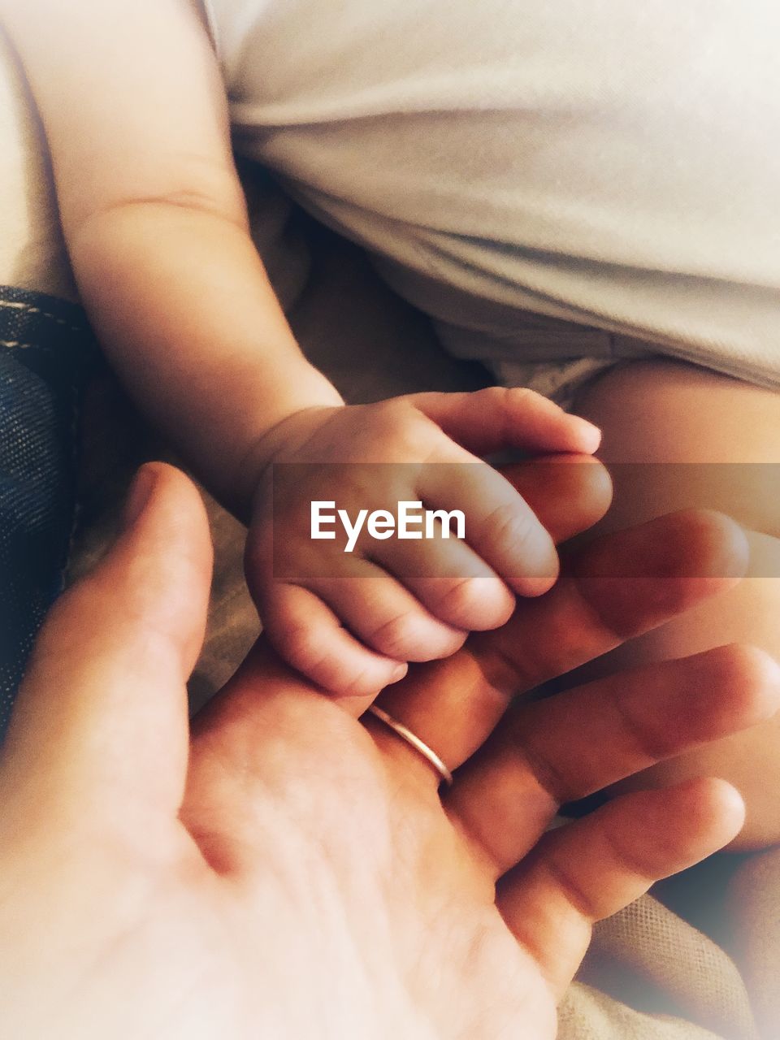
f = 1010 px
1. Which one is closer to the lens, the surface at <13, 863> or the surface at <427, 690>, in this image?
surface at <13, 863>
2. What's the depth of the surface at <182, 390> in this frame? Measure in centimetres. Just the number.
18.7
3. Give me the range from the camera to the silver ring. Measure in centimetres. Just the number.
17.7
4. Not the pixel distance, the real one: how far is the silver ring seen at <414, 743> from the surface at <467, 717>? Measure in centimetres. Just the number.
1.2
